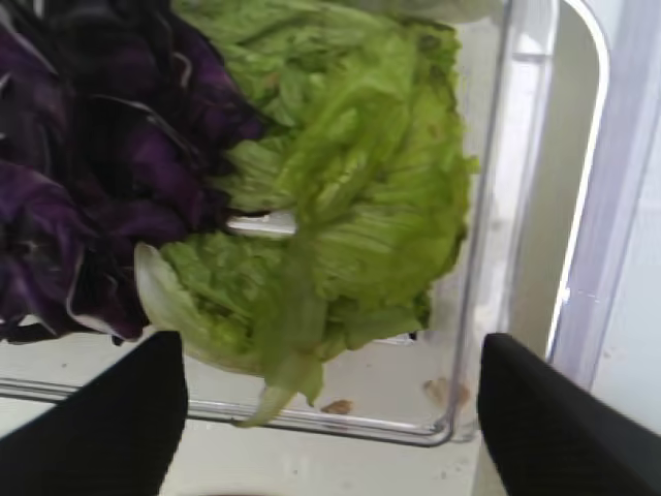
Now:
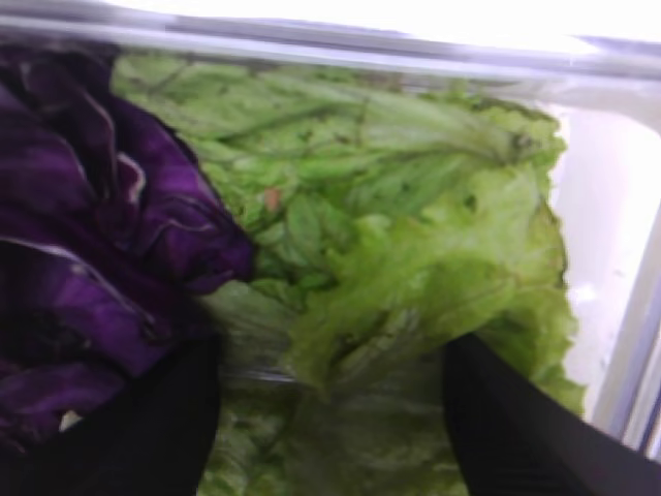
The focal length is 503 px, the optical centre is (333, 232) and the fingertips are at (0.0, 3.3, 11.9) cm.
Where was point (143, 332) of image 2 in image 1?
[188, 167]
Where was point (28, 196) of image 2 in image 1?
[119, 79]
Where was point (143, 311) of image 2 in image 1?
[190, 145]
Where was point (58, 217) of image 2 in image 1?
[137, 96]
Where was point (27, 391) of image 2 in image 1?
[113, 216]
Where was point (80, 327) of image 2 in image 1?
[147, 175]
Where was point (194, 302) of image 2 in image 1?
[221, 156]
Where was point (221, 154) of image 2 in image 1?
[238, 52]
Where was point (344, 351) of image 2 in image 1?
[319, 189]
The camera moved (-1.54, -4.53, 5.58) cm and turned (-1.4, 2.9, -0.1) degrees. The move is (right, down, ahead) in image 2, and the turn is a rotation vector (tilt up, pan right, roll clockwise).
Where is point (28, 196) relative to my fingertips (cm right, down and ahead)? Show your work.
Same point in image 1: (119, 79)
Lens distortion: small
Without the rotation = (119, 79) rotated by (1.4, -2.9, 0.1) degrees = (87, 61)
Disparity in y = 61 - 196 = -135 px
Pixels from centre = 61 - 232 = -171 px
Depth = (focal length * move down - pixels from centre * move ahead) / disparity = (503 * (-4.53) - (-171) * 5.58) / (-135) = (-2278.59 - (-954.18)) / (-135) = -1324.41 / (-135) = 9.8 cm
Right of the camera = (x - centre x) * depth / focal length = (28 - 333) * 9.8 / 503 = -5.9 cm
Down from the camera = (y - centre y) * depth / focal length = (196 - 232) * 9.8 / 503 = -0.7 cm
From the fingertips = (right, down, depth) - fingertips = (-5.9, -0.7, 9.8) - (0.0, 3.3, 11.9) = (-5.9, -4.0, -2.1) cm
Is that point where the fingertips would close? no
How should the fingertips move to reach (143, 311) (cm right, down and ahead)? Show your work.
Same point in image 1: (190, 145)
Lens distortion: small
Without the rotation = (190, 145) rotated by (1.4, -2.9, 0.1) degrees = (161, 131)
Disparity in y = 131 - 311 = -180 px
Pixels from centre = 131 - 232 = -101 px
Depth = (focal length * move down - pixels from centre * move ahead) / disparity = (503 * (-4.53) - (-101) * 5.58) / (-180) = (-2278.59 - (-563.58)) / (-180) = -1715.01 / (-180) = 9.5 cm
Right of the camera = (x - centre x) * depth / focal length = (143 - 333) * 9.5 / 503 = -3.6 cm
Down from the camera = (y - centre y) * depth / focal length = (311 - 232) * 9.5 / 503 = 1.5 cm
From the fingertips = (right, down, depth) - fingertips = (-3.6, 1.5, 9.5) - (0.0, 3.3, 11.9) = (-3.6, -1.8, -2.4) cm
Is that point where the fingertips would close? no
